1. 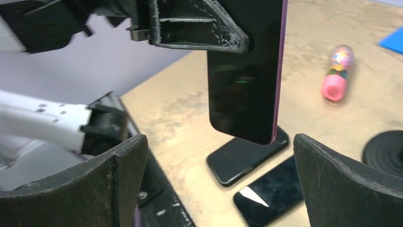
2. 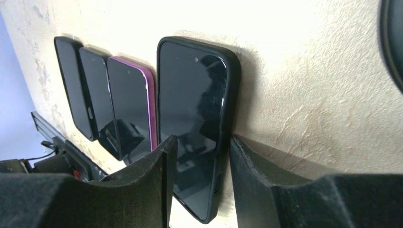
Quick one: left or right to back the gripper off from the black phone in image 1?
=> left
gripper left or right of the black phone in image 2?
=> right
